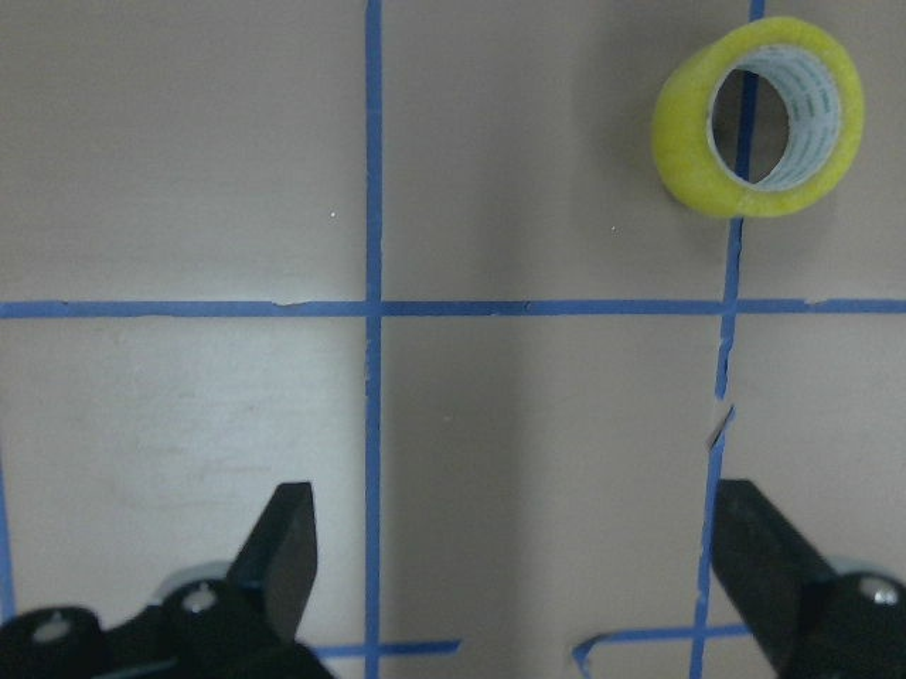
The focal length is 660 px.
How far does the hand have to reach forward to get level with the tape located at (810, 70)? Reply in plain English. The tape is 268 mm ahead.
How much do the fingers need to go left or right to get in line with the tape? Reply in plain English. Approximately 186 mm right.
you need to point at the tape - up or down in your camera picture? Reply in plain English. Looks like up.
